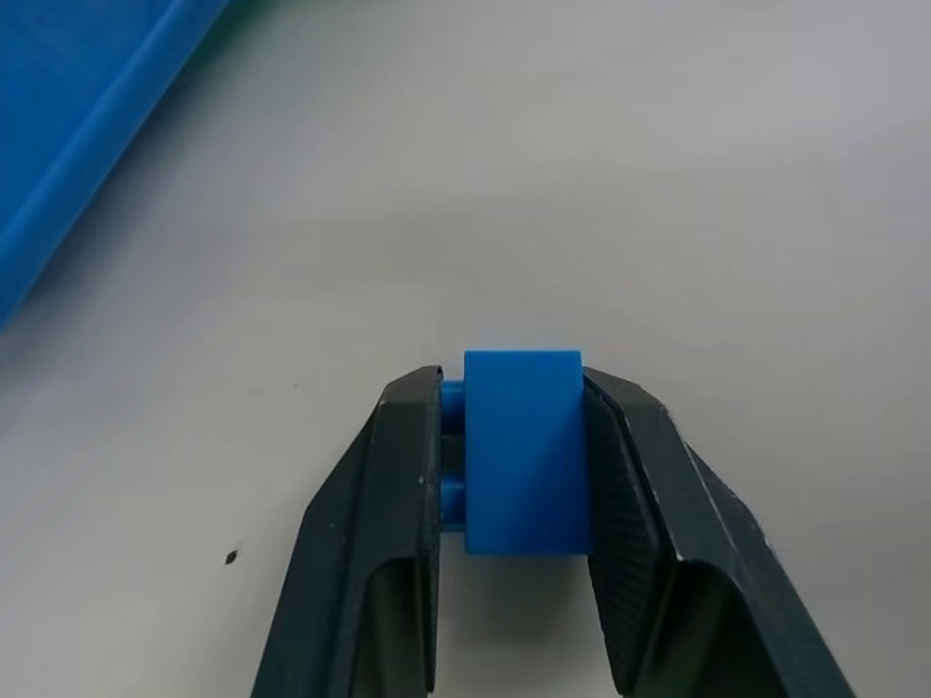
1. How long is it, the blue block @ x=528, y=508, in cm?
2.9
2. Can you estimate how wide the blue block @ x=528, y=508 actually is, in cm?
1.7
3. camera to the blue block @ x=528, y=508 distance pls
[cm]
8.0
